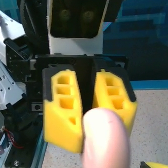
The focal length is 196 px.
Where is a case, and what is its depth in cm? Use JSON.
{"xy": [105, 147], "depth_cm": 10.2}
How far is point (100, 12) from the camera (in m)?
0.146
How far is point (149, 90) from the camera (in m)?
0.701
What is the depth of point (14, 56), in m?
0.300
